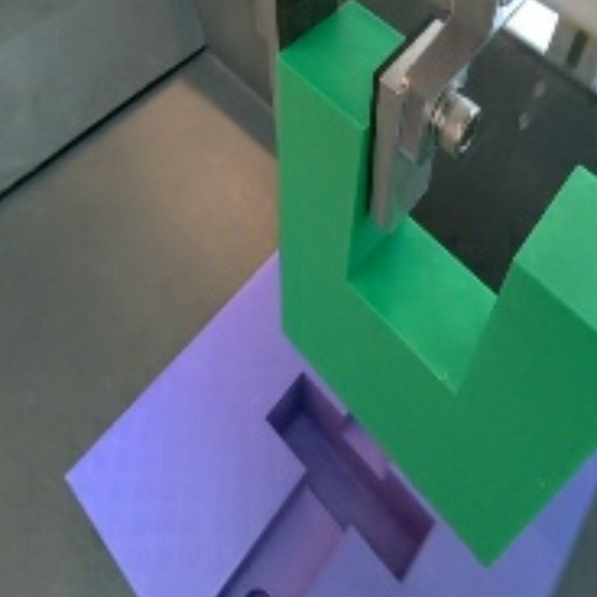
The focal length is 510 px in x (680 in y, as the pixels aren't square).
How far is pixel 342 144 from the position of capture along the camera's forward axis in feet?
0.422

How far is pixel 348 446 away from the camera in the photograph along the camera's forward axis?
33.0 cm

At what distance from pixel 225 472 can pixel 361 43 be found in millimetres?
216

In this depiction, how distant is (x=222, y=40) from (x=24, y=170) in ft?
0.689

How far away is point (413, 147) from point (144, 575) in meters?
0.234

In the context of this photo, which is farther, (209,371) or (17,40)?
(17,40)

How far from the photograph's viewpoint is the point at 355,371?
18.3 centimetres

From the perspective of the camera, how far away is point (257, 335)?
1.101 feet

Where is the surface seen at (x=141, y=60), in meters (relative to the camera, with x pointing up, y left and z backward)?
(0.179, 0.157, -0.501)

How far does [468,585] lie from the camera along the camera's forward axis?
27.5cm

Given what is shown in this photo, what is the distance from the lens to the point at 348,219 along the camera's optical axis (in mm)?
142

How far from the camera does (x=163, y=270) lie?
41.9cm

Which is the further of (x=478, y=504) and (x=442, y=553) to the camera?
(x=442, y=553)

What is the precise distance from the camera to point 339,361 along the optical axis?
189mm

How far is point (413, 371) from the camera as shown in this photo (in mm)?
155

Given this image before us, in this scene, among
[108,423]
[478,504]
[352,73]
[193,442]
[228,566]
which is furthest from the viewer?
[108,423]

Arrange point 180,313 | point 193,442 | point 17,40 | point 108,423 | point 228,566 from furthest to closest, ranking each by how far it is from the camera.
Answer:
point 17,40 > point 180,313 > point 108,423 > point 193,442 > point 228,566

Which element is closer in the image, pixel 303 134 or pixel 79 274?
pixel 303 134

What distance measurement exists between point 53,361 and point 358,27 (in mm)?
329

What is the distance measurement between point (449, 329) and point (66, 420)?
302 millimetres

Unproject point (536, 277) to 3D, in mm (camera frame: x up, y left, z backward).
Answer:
(3, -49, -102)

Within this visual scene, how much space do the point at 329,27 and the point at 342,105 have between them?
23 millimetres

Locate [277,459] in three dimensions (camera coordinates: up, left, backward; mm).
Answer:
(-70, 12, -302)
